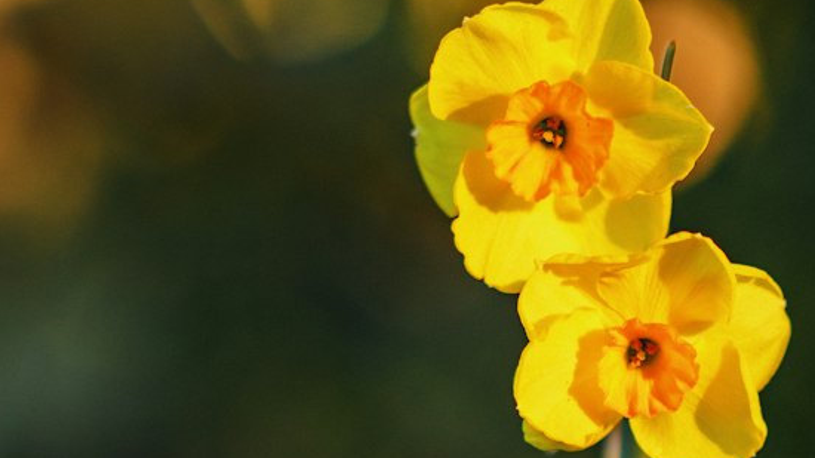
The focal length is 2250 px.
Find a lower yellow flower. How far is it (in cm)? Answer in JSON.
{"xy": [651, 353], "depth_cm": 28.3}
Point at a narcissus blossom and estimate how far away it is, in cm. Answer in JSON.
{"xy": [553, 131], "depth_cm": 28.3}
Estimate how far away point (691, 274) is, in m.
0.29
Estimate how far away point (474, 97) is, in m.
0.29
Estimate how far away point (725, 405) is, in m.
0.29
